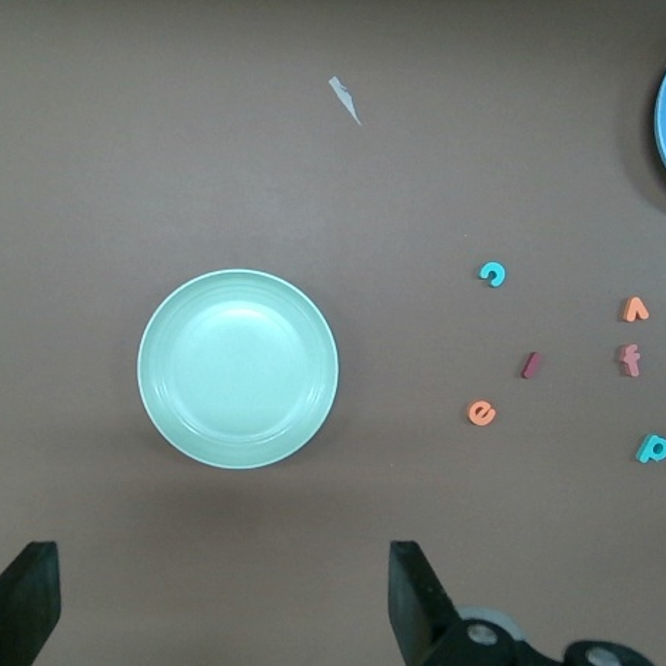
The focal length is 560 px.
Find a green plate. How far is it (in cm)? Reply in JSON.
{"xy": [238, 368], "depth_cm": 56.6}
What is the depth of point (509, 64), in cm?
55.4
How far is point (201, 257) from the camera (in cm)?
56.6
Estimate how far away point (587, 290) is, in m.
0.572
